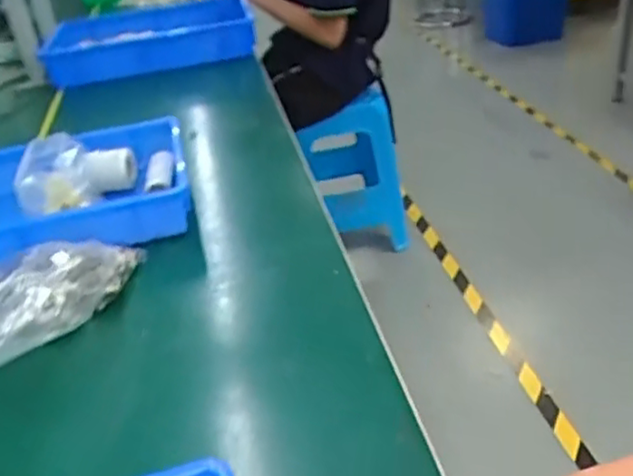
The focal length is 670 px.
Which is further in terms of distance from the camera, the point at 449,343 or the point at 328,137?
the point at 328,137

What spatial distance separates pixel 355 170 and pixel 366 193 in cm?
10.3

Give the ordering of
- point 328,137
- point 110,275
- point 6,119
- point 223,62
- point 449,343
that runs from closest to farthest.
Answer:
1. point 110,275
2. point 223,62
3. point 6,119
4. point 449,343
5. point 328,137

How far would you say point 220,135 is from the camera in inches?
63.33

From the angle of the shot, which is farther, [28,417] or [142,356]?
[142,356]

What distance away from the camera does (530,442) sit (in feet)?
5.926

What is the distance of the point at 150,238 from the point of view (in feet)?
2.459

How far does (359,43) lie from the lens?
1.724 m

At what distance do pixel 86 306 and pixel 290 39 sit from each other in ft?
5.341

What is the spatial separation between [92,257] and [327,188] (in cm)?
147.2

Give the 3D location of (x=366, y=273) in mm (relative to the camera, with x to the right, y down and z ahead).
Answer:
(135, 95, 1792)

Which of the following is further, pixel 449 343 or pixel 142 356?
pixel 449 343

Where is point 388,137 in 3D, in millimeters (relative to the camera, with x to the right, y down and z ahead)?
(218, -304, 2019)

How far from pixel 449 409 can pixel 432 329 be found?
0.221m

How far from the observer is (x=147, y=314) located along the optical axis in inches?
28.02

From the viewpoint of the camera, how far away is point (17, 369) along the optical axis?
59.4 cm

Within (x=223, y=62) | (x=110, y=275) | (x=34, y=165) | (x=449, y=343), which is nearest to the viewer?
(x=110, y=275)

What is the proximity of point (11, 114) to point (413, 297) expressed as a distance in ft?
3.546

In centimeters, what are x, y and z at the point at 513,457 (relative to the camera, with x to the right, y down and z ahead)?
(53.5, 59.5, 181.5)

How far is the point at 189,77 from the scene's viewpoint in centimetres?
138.8

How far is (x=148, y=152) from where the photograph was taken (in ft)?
3.080

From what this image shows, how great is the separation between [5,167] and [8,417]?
45.4 centimetres

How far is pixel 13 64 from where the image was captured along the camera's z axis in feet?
4.863
